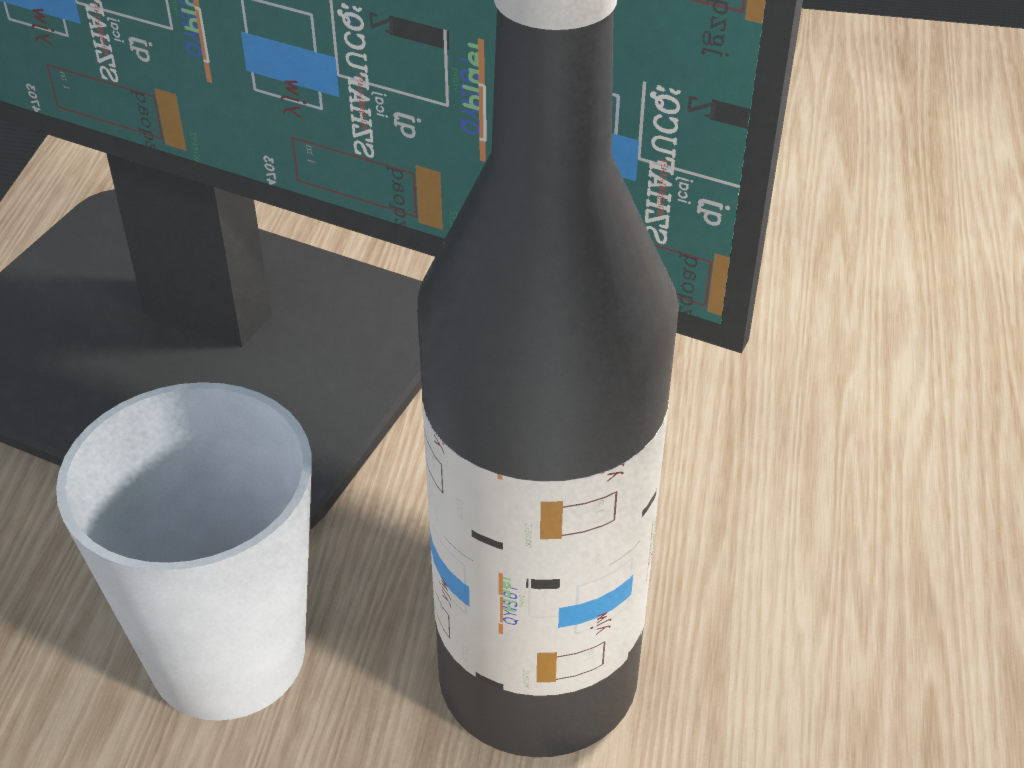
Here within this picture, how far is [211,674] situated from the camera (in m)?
0.506

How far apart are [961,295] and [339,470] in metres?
0.318

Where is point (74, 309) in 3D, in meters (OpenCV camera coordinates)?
(-0.207, -0.035, 0.682)

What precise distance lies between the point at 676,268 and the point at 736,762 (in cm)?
18.0

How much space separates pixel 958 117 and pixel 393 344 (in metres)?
0.366

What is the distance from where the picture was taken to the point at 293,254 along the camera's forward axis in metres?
0.711

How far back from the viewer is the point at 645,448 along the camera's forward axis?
0.428 m

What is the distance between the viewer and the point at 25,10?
56.6cm

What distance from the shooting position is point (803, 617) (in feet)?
1.863

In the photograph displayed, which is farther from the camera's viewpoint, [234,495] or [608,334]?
[234,495]

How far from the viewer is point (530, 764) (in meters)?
0.521

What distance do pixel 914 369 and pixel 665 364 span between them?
0.957 ft

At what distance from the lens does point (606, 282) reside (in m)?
0.386

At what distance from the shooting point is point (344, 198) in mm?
554

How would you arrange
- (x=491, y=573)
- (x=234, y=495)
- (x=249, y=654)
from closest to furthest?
(x=491, y=573), (x=249, y=654), (x=234, y=495)

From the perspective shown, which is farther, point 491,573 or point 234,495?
point 234,495

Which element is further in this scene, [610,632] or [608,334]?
[610,632]

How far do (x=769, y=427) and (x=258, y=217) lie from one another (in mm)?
288

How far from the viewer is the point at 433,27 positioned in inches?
18.96

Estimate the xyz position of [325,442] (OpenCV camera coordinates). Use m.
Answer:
(-0.080, 0.025, 0.621)

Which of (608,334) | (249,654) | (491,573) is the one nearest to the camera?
(608,334)

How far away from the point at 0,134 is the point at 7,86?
1.883 meters

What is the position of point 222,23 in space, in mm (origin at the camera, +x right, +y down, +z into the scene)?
(-105, -131, 523)
